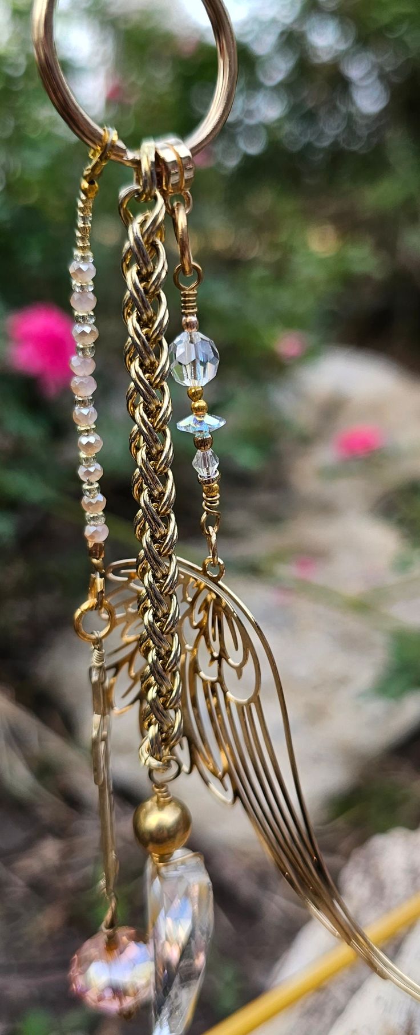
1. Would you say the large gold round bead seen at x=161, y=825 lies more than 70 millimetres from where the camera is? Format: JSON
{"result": true}
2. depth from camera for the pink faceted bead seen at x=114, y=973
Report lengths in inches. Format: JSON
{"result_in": 5.2}
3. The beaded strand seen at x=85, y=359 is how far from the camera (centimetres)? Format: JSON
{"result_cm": 11.1}
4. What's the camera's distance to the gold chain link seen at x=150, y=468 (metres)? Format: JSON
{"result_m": 0.107}
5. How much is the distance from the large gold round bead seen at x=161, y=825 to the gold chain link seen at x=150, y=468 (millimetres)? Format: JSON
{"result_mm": 48}
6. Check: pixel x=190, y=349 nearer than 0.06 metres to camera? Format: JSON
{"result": false}
